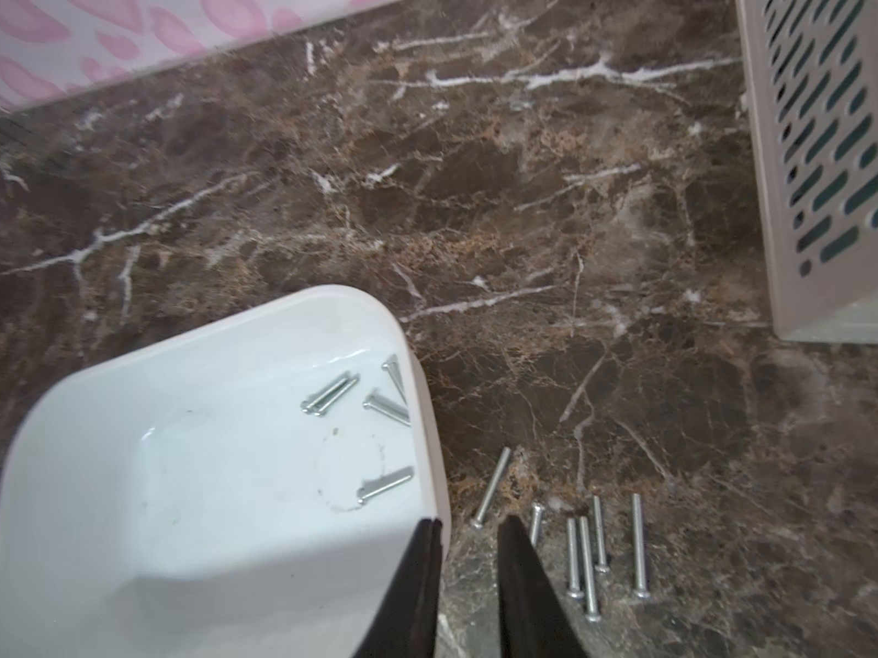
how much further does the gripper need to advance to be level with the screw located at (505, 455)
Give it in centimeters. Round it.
10cm
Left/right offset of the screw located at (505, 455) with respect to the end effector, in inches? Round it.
1in right
